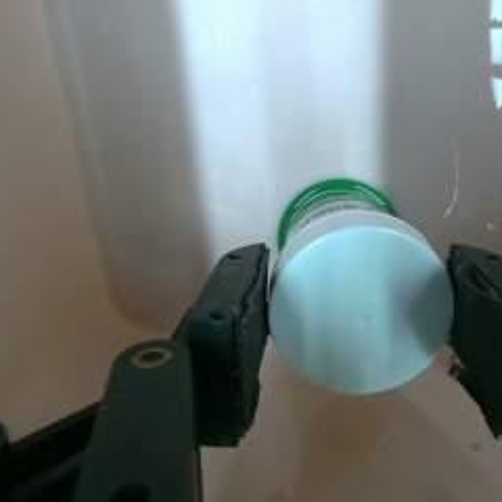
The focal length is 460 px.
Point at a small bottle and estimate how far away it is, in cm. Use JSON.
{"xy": [360, 314], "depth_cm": 8.5}
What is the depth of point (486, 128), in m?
0.134
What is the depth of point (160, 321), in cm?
14.8
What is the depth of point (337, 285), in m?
0.083
